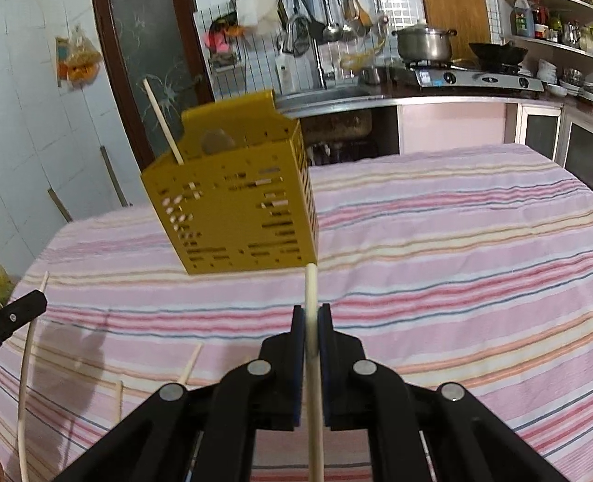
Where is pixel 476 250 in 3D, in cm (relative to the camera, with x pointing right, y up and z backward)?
(17.8, -0.9, -24.3)

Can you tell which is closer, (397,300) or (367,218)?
(397,300)

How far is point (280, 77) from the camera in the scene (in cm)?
128.1

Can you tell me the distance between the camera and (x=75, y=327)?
267mm

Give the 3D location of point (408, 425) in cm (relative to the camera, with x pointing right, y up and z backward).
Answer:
(2.6, -4.4, -5.4)

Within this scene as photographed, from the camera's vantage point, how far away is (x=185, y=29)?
114.2 centimetres

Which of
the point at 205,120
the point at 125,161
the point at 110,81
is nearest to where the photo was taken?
the point at 205,120

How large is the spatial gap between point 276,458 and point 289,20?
1486 millimetres

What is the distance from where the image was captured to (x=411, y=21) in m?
1.09

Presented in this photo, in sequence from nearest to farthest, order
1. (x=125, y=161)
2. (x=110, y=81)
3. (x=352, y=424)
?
(x=352, y=424) → (x=110, y=81) → (x=125, y=161)

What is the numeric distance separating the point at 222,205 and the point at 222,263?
0.238 feet

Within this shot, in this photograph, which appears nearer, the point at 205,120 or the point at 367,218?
the point at 205,120

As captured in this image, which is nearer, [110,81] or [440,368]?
[440,368]

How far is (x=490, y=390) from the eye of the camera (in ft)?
0.46

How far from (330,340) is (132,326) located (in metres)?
0.26

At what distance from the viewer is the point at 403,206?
1.062ft

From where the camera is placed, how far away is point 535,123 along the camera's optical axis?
0.86m

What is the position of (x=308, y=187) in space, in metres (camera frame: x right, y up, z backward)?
(0.012, 0.054, -0.283)

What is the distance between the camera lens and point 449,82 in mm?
868

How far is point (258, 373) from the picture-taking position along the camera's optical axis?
77 millimetres

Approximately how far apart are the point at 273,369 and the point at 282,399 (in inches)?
0.40

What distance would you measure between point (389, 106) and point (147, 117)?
1.38 meters

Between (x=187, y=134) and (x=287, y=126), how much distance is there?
0.369 ft
